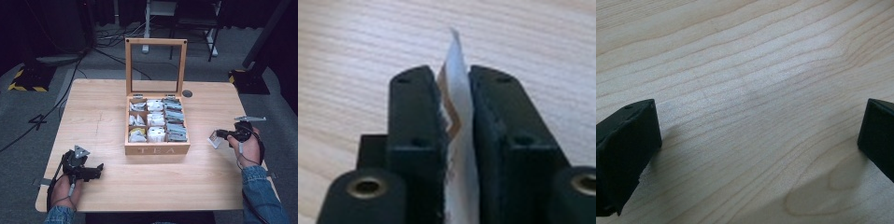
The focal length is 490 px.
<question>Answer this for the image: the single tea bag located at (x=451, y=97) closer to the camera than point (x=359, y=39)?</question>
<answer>Yes.</answer>
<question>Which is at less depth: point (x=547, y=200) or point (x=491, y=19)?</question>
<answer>Point (x=547, y=200).</answer>
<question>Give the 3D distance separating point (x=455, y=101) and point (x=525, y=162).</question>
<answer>2.6 cm or so.</answer>
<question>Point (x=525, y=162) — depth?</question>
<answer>7.6 cm, roughly.</answer>
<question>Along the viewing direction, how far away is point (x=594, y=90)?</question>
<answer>16.1 cm or so.</answer>
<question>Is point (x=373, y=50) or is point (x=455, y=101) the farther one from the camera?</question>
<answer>Point (x=373, y=50), by depth.</answer>
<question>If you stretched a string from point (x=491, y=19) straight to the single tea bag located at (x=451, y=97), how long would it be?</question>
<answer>They're about 8.7 cm apart.</answer>
